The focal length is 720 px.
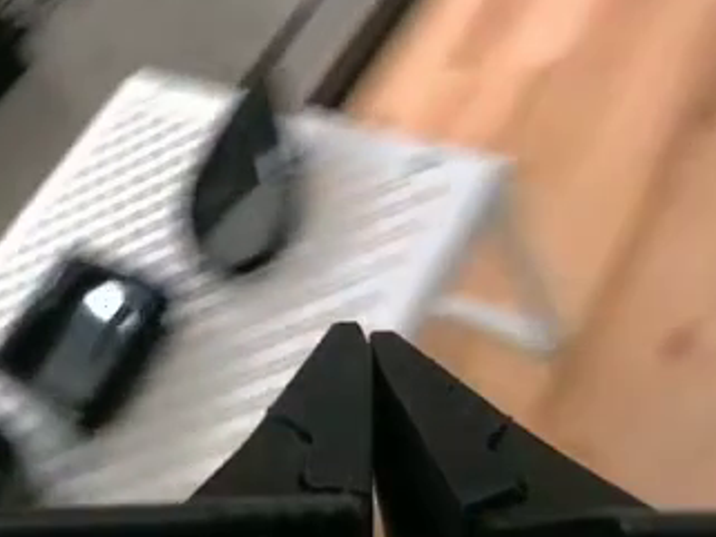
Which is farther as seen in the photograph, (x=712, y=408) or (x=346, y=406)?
(x=712, y=408)

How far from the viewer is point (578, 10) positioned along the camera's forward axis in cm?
49.6

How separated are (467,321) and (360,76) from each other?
229 mm

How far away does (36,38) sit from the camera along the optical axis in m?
2.631

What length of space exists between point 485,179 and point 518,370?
155 millimetres

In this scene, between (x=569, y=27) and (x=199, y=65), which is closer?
(x=569, y=27)

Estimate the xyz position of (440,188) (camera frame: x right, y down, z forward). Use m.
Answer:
(0.030, -0.030, 0.270)

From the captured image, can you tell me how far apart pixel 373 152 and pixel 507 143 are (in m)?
0.196

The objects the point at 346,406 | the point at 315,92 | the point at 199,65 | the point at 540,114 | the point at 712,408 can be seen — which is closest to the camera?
the point at 346,406

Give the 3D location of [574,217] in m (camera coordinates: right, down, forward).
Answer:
(0.122, -0.030, 0.420)

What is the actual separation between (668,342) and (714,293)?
0.034 metres

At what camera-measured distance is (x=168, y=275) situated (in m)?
0.303

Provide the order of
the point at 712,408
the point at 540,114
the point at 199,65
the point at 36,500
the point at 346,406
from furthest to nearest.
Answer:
the point at 199,65, the point at 540,114, the point at 712,408, the point at 36,500, the point at 346,406

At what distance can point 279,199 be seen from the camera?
0.280m

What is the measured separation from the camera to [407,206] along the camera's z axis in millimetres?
272

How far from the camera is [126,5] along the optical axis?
2.511 metres

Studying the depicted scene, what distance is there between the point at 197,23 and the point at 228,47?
227mm

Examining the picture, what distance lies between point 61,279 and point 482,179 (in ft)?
0.572

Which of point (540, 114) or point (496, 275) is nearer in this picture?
point (496, 275)

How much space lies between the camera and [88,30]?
8.255 feet

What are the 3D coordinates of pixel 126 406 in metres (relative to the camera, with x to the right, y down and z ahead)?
(-0.090, 0.053, 0.275)

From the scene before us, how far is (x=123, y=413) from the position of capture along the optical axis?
27.3cm

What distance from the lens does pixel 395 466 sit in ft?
0.285
